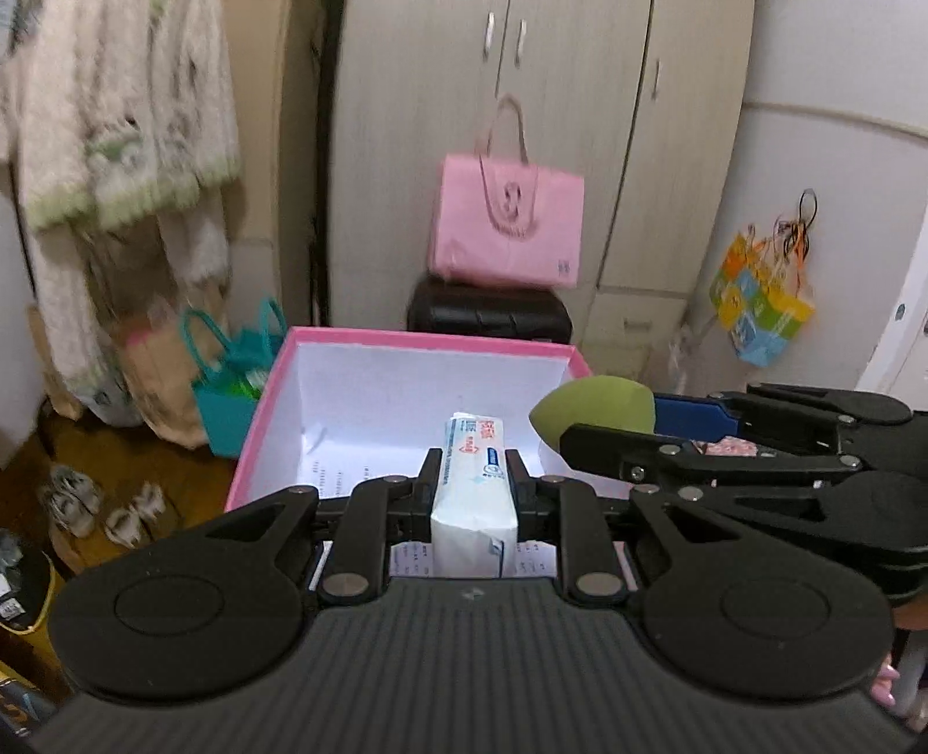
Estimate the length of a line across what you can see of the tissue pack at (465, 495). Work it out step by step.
Physical span ≈ 1.9 cm
Opposite edges: (435, 495), (512, 495)
Span in pixels = 512 - 435 = 77 px
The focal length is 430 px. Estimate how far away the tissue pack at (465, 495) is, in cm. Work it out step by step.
Depth = focal length * physical span / span in pixels = 430 * 1.9 / 77 = 10.6 cm
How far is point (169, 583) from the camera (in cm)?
5.2
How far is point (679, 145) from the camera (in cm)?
93.6
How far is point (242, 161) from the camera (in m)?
0.899
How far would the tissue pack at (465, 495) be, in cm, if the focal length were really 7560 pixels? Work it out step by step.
Depth = focal length * physical span / span in pixels = 7560 * 1.9 / 77 = 186.5 cm
